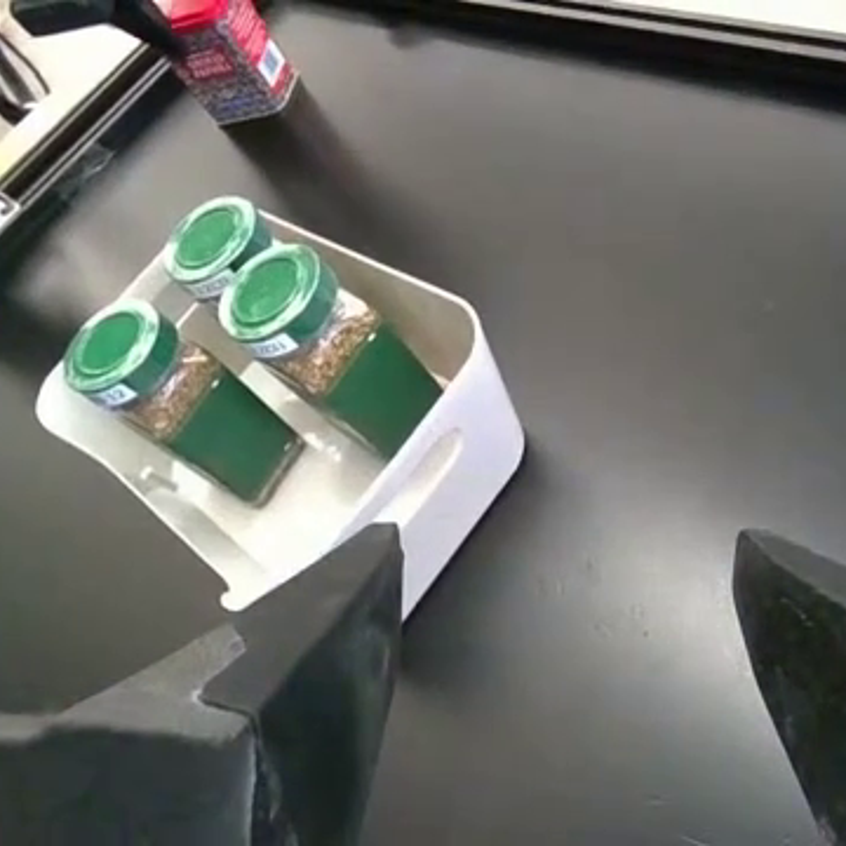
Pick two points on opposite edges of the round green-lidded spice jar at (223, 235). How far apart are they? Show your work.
True span ≈ 4.3 cm
Opposite edges: (178, 284), (251, 205)
Apparent span = √((251 − 178)² + (284 − 205)²) = 108 px
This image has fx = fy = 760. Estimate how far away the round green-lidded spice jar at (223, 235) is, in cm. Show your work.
Distance from the camera = focal length × true span / apparent span = 760 × 4.3 / 108 = 30.3 cm
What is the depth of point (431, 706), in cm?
29.5
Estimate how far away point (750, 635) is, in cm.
9.9
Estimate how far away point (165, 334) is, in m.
0.298
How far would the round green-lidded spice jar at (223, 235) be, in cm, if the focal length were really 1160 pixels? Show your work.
Distance from the camera = focal length × true span / apparent span = 1160 × 4.3 / 108 = 46.2 cm
